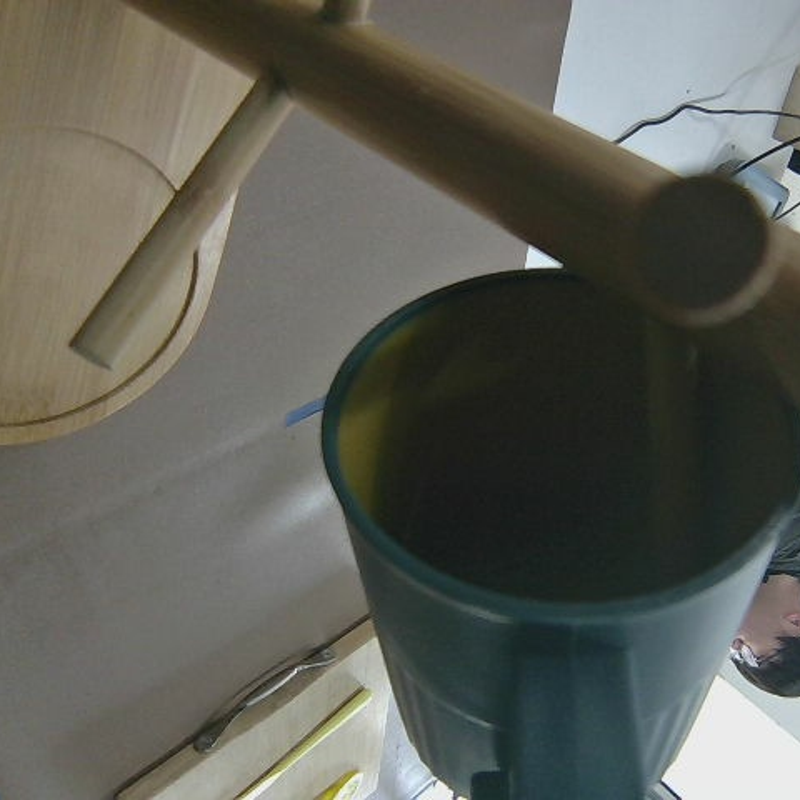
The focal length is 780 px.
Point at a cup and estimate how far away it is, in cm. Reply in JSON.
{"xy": [520, 579], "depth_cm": 19.0}
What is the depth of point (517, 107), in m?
0.145
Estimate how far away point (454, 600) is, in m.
0.104
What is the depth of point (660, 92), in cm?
75.1
